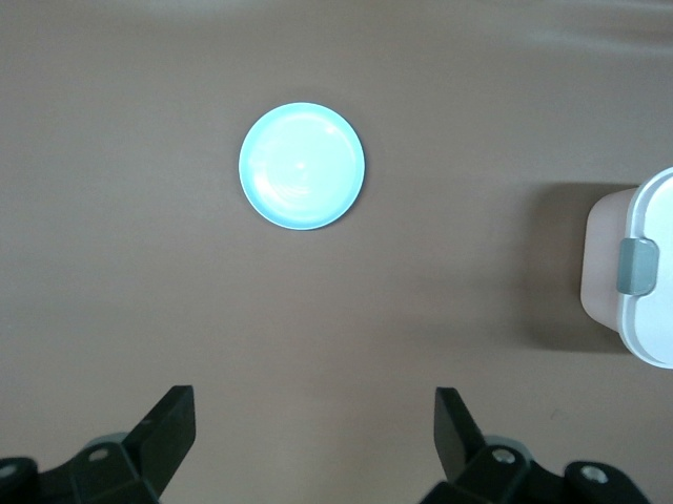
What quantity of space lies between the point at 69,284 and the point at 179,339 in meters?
0.196

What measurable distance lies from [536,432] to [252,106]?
2.200ft

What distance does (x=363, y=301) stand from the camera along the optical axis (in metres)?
0.630

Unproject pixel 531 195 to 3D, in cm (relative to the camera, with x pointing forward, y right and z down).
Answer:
(61.0, 28.8, -9.1)

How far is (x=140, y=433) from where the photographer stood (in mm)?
116

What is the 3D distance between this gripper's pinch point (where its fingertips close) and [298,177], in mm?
489

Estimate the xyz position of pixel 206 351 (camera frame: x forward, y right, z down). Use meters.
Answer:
(0.645, -0.211, 0.150)

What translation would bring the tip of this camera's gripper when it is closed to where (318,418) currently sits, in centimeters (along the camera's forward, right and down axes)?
(48.3, -2.4, 19.6)

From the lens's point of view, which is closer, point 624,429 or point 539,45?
point 539,45

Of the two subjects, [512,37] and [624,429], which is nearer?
[512,37]

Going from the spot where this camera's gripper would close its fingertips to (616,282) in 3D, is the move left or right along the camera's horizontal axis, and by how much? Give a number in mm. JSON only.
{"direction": "right", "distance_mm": 336}

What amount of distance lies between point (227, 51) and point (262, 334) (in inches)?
17.09

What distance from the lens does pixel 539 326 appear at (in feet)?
2.047

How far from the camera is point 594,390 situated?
62.9 centimetres

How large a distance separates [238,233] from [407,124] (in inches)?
12.02

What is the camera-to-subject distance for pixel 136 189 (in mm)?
628

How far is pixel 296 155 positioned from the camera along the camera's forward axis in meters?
0.612

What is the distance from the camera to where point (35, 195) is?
634mm

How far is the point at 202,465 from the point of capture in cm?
66.0

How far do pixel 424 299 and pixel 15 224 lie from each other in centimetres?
65.4

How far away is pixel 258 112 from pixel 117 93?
0.720ft

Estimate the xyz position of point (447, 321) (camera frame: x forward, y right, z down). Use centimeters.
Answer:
(62.8, 16.6, 10.1)

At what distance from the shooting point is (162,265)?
2.088ft

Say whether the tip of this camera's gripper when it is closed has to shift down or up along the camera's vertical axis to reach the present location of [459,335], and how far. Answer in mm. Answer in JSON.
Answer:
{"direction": "down", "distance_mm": 60}
